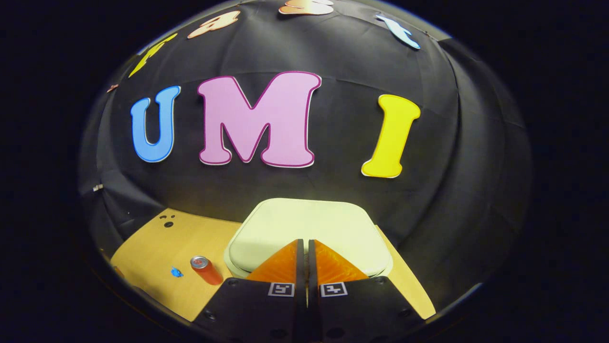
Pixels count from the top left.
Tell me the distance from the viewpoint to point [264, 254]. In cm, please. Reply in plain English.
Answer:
Maybe 14.4 centimeters.
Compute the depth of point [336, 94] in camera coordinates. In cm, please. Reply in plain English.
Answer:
The depth is 34.5 centimeters.
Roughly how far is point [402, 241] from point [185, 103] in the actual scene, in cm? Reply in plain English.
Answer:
It comes to 115.3 centimeters.
